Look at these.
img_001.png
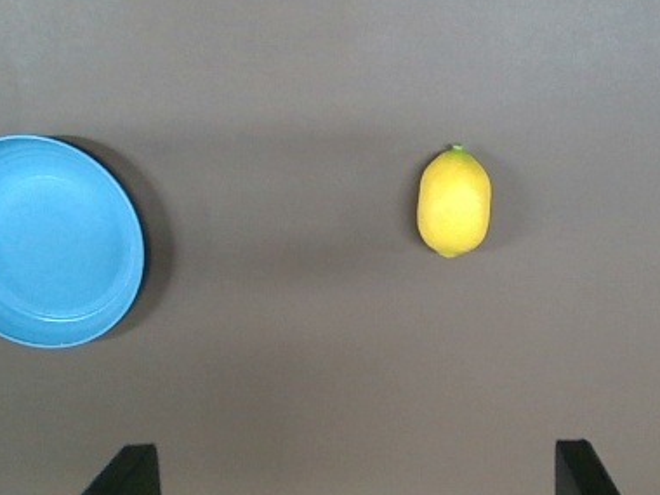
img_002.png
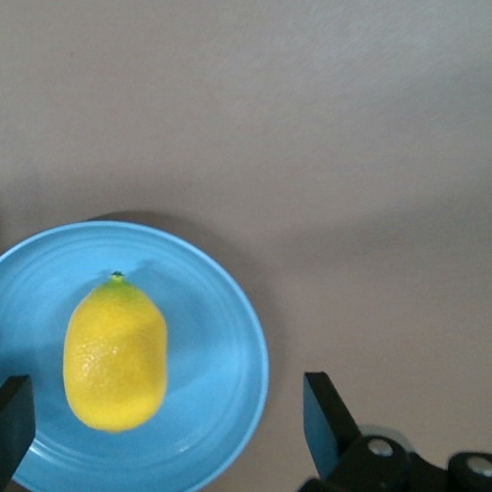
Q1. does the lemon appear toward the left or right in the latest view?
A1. left

